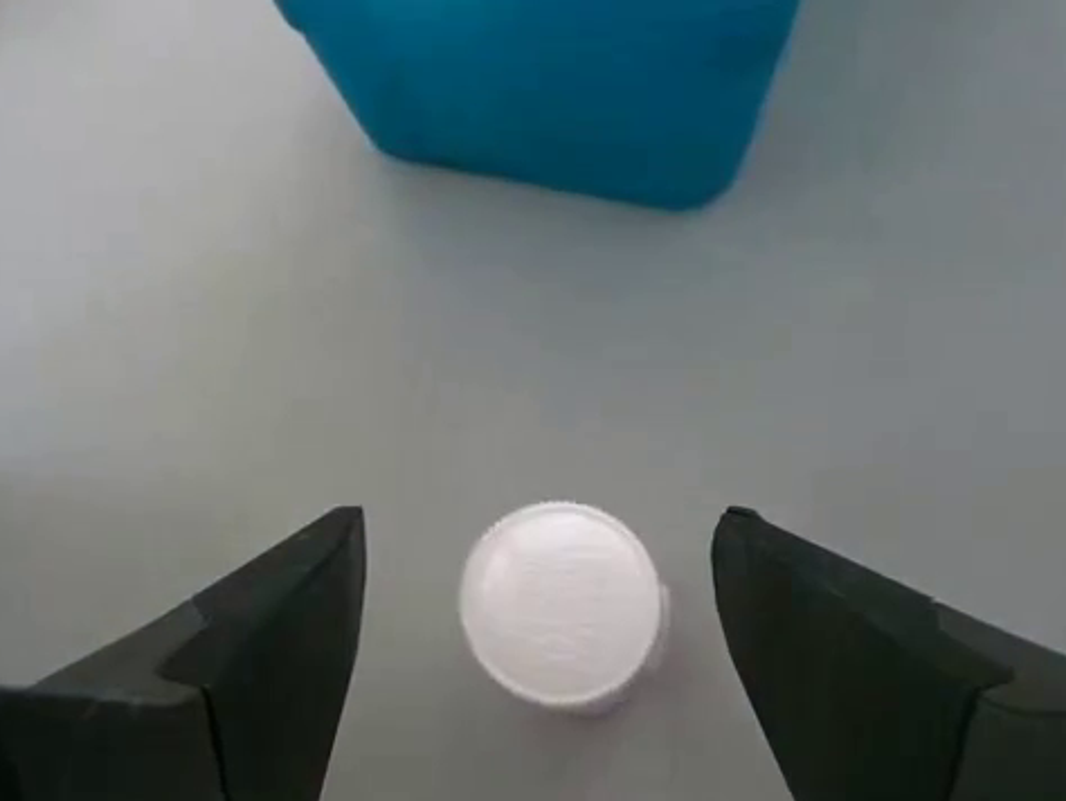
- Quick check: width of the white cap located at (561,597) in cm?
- About 2.5 cm
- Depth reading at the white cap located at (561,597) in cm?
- About 8.9 cm
